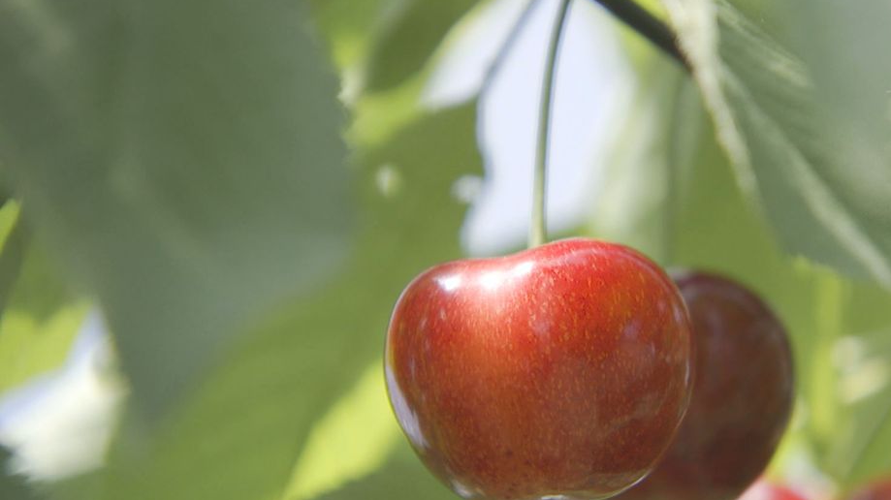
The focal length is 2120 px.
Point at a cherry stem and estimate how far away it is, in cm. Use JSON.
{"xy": [546, 120], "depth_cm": 18.6}
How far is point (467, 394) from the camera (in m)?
0.17
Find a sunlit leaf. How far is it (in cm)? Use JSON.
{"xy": [291, 376], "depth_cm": 20.9}
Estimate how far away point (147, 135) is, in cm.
12.5
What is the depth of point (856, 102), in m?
0.12
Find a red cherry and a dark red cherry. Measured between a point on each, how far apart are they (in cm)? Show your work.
Red cherry: pixel (541, 371), depth ≈ 16.6 cm
Dark red cherry: pixel (721, 403), depth ≈ 20.0 cm
Offset in the image plane ≈ 1.7 cm
Depth offset = 20.0 - 16.6 = 3.4 cm
Total distance = √(offset in the image plane² + depth offset²) = √(1.7² + 3.4²) = 3.8 cm
